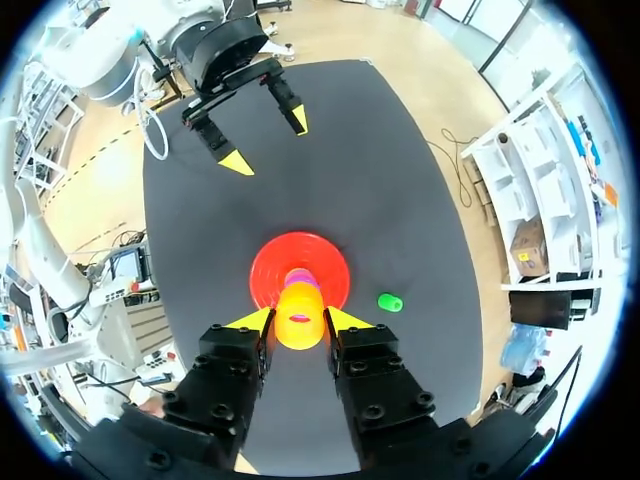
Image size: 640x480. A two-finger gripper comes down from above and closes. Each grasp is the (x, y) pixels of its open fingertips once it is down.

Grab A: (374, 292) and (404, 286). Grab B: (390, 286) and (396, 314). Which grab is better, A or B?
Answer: B

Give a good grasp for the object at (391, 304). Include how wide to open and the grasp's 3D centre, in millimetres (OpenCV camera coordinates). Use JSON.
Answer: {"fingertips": [[372, 303], [405, 301]], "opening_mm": 66, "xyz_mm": [144, 122, 339]}

